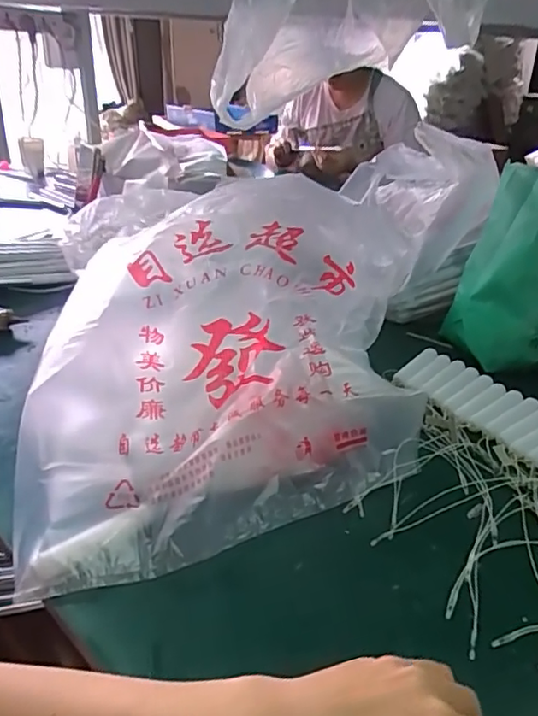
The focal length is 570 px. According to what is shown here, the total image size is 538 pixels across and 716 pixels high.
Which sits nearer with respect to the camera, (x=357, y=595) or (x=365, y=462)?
(x=357, y=595)

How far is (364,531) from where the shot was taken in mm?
465

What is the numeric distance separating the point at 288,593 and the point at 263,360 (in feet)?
0.64

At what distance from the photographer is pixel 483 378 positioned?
0.65 meters

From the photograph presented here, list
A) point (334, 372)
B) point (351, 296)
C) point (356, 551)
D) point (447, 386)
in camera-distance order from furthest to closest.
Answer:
1. point (447, 386)
2. point (351, 296)
3. point (334, 372)
4. point (356, 551)

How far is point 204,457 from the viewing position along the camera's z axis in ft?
1.52

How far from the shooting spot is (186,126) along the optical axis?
213.3cm

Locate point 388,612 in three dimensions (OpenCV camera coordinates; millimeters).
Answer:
(86, 180, 404)

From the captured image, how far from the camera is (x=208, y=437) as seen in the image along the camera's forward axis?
1.587ft

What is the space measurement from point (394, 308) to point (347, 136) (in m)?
1.00

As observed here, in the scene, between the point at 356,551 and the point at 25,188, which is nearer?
the point at 356,551

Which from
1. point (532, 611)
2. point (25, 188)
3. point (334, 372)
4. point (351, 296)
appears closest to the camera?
point (532, 611)

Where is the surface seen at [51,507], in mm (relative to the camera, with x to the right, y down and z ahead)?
(-157, 108, 436)

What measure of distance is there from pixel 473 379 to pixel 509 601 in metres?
0.29

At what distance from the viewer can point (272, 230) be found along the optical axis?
51.3 centimetres

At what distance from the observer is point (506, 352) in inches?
26.39

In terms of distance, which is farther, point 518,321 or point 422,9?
point 518,321

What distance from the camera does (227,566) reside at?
43.8cm

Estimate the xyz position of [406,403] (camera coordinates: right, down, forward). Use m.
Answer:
(0.124, 0.041, 0.501)

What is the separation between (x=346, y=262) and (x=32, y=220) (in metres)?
1.02

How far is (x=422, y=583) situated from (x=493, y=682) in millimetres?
79

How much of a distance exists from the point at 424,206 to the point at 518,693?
554 mm

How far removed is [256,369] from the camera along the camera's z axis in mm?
516
